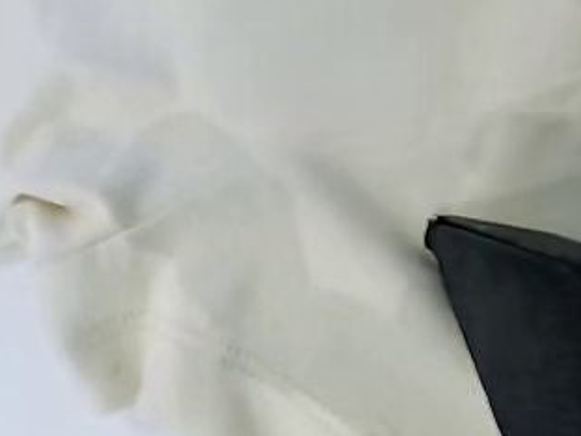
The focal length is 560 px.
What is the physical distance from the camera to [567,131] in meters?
0.09

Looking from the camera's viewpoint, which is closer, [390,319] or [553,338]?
[553,338]

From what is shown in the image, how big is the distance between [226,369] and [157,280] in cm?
2.7

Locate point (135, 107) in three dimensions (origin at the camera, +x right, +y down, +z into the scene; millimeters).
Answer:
(-38, -28, 136)

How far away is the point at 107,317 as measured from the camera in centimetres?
12.9

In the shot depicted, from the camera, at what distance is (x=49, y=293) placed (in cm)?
13.7

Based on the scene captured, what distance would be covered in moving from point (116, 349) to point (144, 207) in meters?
0.03

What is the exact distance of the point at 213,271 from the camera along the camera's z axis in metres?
0.12

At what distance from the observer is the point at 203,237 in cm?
12.1

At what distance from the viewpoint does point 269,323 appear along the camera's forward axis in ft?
0.36

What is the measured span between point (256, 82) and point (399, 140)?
3.2 cm

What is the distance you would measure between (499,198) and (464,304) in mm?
19

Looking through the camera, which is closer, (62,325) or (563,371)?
(563,371)

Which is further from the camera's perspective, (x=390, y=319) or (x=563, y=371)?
(x=390, y=319)

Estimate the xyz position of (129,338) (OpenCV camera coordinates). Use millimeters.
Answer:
(-37, 28, 125)

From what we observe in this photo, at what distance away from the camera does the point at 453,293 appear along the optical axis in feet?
0.30

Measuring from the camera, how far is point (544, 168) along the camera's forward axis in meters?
0.09

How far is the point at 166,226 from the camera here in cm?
12.6

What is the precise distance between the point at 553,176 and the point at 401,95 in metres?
0.03

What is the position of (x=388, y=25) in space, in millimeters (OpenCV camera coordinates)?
(17, -35, 108)
